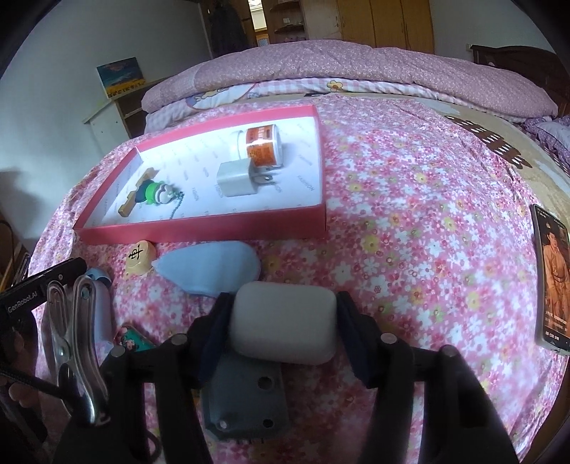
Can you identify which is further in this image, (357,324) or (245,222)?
(245,222)

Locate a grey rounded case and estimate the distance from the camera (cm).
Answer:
(283, 321), 9.7 cm

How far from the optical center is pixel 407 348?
6.6 centimetres

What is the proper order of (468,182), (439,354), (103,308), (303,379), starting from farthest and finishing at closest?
1. (468,182)
2. (103,308)
3. (303,379)
4. (439,354)

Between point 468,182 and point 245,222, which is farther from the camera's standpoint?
point 468,182

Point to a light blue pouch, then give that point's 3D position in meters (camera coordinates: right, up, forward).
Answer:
[213, 266], at (-0.045, -0.017, 0.134)

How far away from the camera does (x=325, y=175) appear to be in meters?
0.188

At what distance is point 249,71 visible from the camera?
55.1cm

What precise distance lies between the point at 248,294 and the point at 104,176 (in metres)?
0.491

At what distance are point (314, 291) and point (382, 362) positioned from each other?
49mm

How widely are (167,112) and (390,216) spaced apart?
87.9 centimetres

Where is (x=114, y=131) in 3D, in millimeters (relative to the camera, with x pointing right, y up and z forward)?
(-1106, 704, 971)

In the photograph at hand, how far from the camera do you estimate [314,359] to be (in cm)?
9.0

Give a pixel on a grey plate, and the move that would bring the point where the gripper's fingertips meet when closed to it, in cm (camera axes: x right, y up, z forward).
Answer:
[245, 403], offset (-2.1, -4.6, -4.2)

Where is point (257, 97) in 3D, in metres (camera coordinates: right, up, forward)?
(-0.093, 0.473, 0.619)

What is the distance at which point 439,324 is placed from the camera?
0.323 feet

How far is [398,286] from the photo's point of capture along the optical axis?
119 millimetres

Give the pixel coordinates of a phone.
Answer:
(553, 278)

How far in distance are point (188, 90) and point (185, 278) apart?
0.788m

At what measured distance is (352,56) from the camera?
0.501 meters

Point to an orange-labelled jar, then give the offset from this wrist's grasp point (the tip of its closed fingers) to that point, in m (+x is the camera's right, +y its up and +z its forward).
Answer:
[263, 145], offset (-0.020, 0.116, 0.043)

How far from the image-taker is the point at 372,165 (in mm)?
192

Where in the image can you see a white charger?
[237,178]
